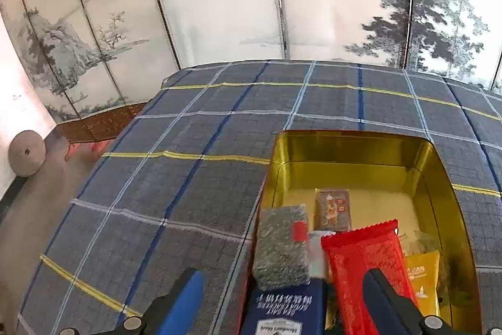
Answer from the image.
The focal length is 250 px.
Along the viewing direction, how far away is the blue cracker packet at (284, 324) in centimetres? Leave out the unit. -> 15.0
checking depth order, the yellow packet at (425, 283) or the small brown packet at (333, 209) nearer the camera? -> yellow packet
How wide is the grey packet at (282, 246) from the gripper's point of view in centimetres? Leave out the unit. -> 3.7
Which sits further from the lens, the open gold tin or the long red packet at (353, 291)? -> open gold tin
